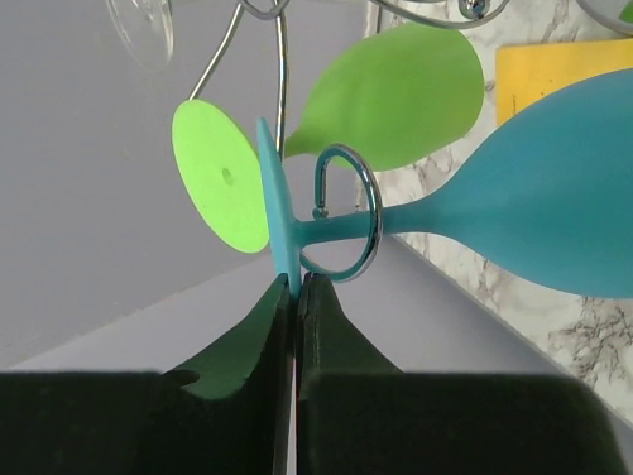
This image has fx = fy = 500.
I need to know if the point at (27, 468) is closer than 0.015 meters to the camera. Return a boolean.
False
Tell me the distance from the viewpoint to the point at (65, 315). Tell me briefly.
The point at (65, 315) sits about 0.583 meters away.
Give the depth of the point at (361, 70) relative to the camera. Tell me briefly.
Looks like 0.255 meters.
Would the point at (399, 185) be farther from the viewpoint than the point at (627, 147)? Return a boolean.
True
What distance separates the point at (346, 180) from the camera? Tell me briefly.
Close to 0.748 meters.
